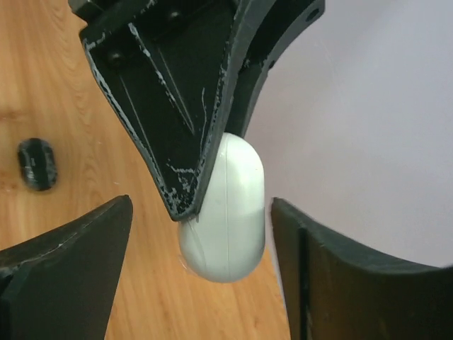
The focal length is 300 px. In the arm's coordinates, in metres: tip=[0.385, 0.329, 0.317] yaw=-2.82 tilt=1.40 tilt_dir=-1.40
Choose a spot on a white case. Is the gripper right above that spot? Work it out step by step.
White case: pixel (229, 213)
Spot straight below the gripper: (199, 204)
Offset right in the image ≈ -0.003 m
Offset up in the image ≈ -0.010 m
Image right, in the arm's axes = (cos(yaw), sin(yaw)) = (cos(-2.82), sin(-2.82)) = (-0.949, -0.316)
Image up, in the arm's axes = (-sin(yaw), cos(yaw)) = (0.316, -0.949)
Move = offset right × image right + offset up × image up = -0.003 × (-0.949, -0.316) + (-0.010) × (0.316, -0.949) = (0.000, 0.010) m
Target = tip + move = (0.385, 0.329) + (0.000, 0.010) = (0.385, 0.339) m
Distance to move = √(0.000² + 0.010²) = 0.010 m
Lined up (within 0.02 m)? 0.010 < 0.02, so yes
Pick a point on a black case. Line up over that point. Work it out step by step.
Black case: pixel (37, 162)
Spot straight below the gripper: (199, 204)
Offset right in the image ≈ -0.032 m
Offset up in the image ≈ 0.117 m
Image right, in the arm's axes = (cos(yaw), sin(yaw)) = (cos(-2.82), sin(-2.82)) = (-0.949, -0.316)
Image up, in the arm's axes = (-sin(yaw), cos(yaw)) = (0.316, -0.949)
Move = offset right × image right + offset up × image up = -0.032 × (-0.949, -0.316) + 0.117 × (0.316, -0.949) = (0.067, -0.101) m
Target = tip + move = (0.385, 0.329) + (0.067, -0.101) = (0.452, 0.228) m
Distance to move = √(0.067² + (-0.101)²) = 0.121 m
Lined up to begin with (within 0.02 m)? 0.121 ≥ 0.02, so no
